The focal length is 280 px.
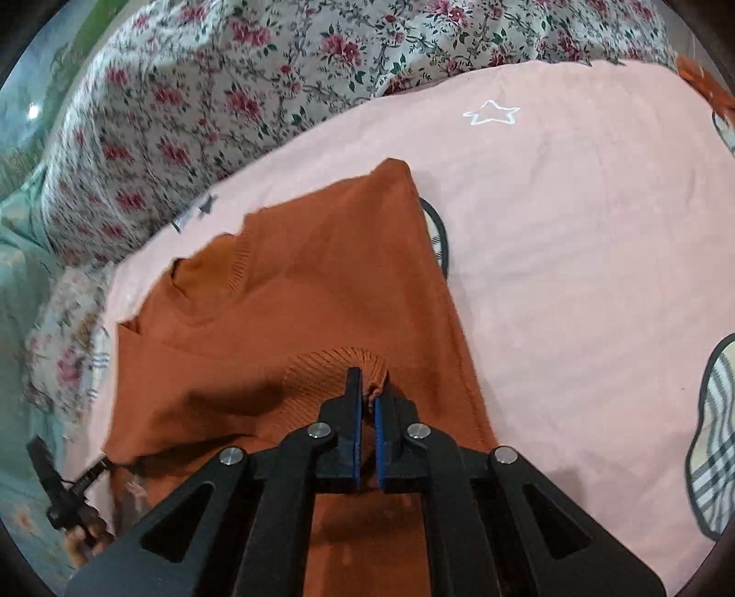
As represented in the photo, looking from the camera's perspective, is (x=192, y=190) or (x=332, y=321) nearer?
(x=332, y=321)

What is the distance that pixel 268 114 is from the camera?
284 mm

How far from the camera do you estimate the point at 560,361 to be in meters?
0.11

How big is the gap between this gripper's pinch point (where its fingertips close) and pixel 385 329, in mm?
37

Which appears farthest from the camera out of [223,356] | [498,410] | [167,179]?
[167,179]

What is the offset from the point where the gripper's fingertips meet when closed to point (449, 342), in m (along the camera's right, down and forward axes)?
(0.040, -0.018, 0.005)

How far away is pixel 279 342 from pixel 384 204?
4.71 inches

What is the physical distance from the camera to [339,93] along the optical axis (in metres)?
0.27

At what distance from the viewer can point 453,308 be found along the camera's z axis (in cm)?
14.2

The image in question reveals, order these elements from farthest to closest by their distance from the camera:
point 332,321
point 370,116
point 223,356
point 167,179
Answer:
point 167,179 → point 370,116 → point 223,356 → point 332,321

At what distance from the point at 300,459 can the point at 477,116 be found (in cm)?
27.7

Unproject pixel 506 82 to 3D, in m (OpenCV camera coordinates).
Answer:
(0.150, -0.236, 0.203)

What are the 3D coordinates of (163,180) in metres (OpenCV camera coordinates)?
(-0.320, -0.197, 0.333)

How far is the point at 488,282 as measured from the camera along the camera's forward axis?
0.15 m

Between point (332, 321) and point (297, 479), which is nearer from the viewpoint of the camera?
point (297, 479)

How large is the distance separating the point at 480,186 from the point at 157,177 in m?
0.45

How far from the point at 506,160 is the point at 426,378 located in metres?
0.16

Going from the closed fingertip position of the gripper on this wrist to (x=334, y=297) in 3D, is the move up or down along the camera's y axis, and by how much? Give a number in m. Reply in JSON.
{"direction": "up", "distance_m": 0.041}

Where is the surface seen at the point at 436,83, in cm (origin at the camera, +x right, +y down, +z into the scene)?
(8.3, -26.0, 25.0)

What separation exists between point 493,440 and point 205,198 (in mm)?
436

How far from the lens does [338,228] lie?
18.5 cm

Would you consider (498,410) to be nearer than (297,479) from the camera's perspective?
No

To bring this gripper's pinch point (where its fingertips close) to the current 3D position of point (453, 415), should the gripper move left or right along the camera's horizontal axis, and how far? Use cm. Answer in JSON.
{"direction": "right", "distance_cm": 3.8}

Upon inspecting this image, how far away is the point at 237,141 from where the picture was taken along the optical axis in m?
0.31

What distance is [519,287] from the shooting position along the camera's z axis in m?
0.14

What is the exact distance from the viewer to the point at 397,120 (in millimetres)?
243

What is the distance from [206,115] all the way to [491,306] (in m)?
0.39
